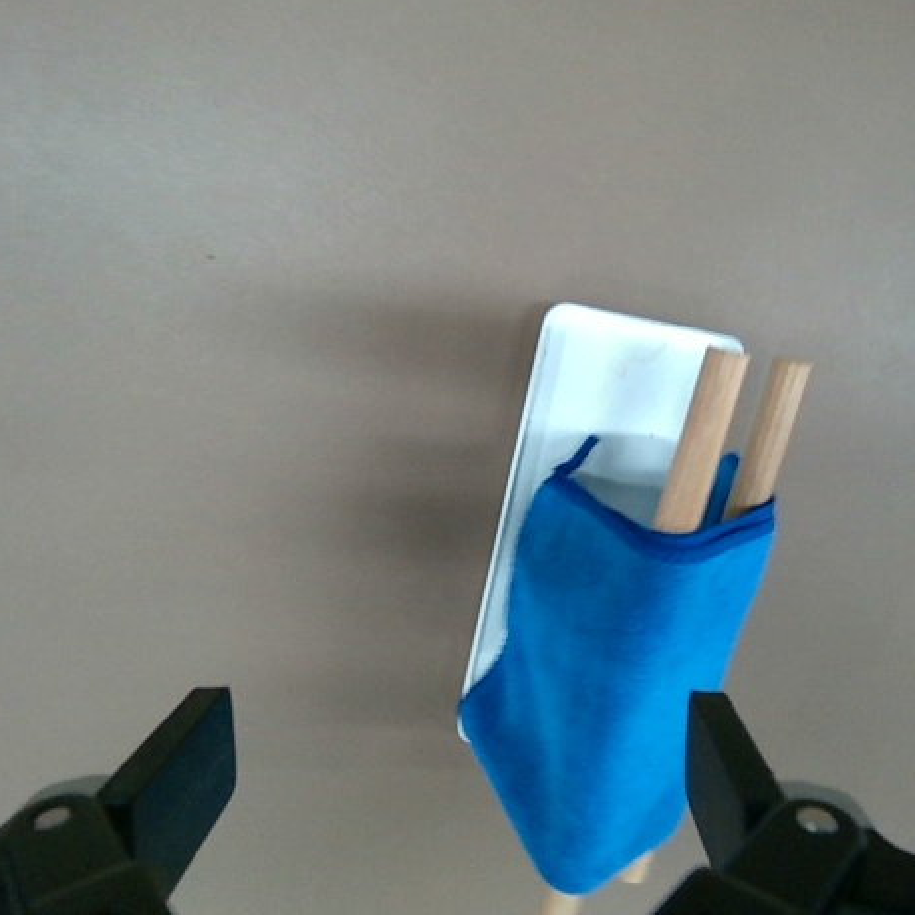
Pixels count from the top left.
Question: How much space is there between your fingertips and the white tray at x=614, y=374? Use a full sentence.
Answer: The distance separating the white tray at x=614, y=374 from the fingertips is 25.1 centimetres.

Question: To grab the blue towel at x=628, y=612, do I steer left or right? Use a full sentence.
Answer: To bring the tool in line with the blue towel at x=628, y=612, nudge it right.

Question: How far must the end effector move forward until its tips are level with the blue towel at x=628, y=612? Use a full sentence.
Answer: Moving straight along its axis, the tool tip reaches the level of the blue towel at x=628, y=612 after 11.5 centimetres.

